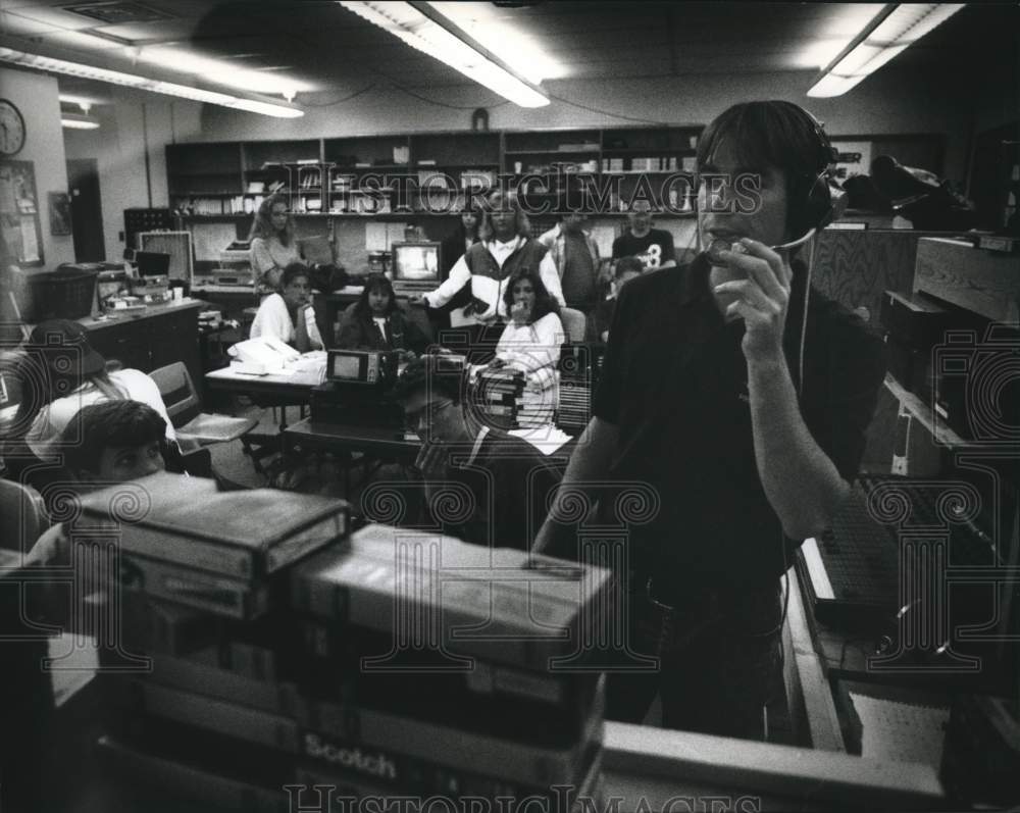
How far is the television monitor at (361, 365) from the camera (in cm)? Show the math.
Edge pixels: (326, 366), (397, 369)
True size ≈ 25.7 cm
Size in the image = √((397 − 326)² + (369 − 366)²) = 71 px
Focal length ≈ 760 px
Distance = focal length × true size ÷ size in the image = 760 × 25.7 ÷ 71 = 275.1 cm
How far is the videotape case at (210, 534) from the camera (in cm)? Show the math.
Edge pixels: (78, 499), (340, 537)
True size ≈ 24.4 cm
Size in the image = √((340 − 78)² + (537 − 499)²) = 265 px
Distance = focal length × true size ÷ size in the image = 760 × 24.4 ÷ 265 = 70.0 cm
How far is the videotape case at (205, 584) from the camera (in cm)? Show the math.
Edge pixels: (119, 574), (271, 603)
True size ≈ 13.7 cm
Size in the image = √((271 − 119)² + (603 − 574)²) = 155 px
Distance = focal length × true size ÷ size in the image = 760 × 13.7 ÷ 155 = 67.2 cm
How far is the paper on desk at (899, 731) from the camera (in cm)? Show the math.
Edge pixels: (852, 701), (948, 718)
True size ≈ 14.1 cm
Size in the image = √((948 − 852)² + (718 − 701)²) = 97 px
Distance = focal length × true size ÷ size in the image = 760 × 14.1 ÷ 97 = 110.5 cm
